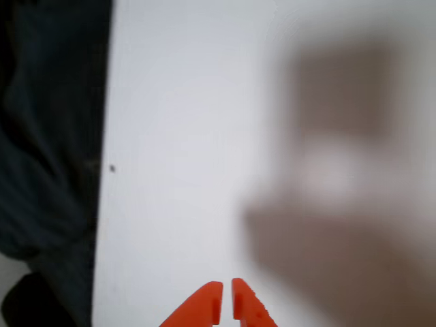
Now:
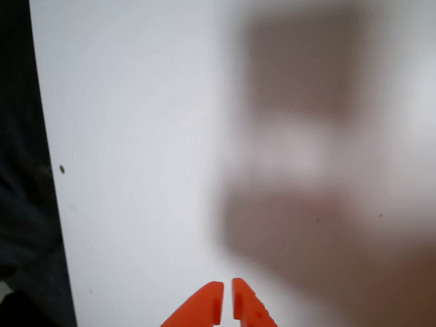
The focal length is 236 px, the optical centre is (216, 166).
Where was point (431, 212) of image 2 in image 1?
out of view
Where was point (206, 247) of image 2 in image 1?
[242, 269]
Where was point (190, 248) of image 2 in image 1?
[225, 267]
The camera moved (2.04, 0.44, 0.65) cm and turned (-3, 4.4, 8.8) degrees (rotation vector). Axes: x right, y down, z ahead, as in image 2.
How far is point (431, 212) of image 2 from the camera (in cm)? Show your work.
Same point in image 1: out of view, so can't triangulate
Depth ≈ 8.7 cm
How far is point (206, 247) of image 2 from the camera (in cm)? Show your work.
Same point in image 1: (242, 269)
Lens distortion: small
Without the rotation = (242, 269) rotated by (3, -4.4, -8.8) degrees = (238, 250)
Shift in x = 238 − 206 = 32 px
Pixels from centre = 238 − 216 = 22 px
Depth = (focal length × move right − pixels from centre × move ahead) ÷ shift = (236 × 2.04 − 22 × 0.65) ÷ 32 = (481.44 − 14.3) ÷ 32 = 467.14 ÷ 32 = 14.6 cm
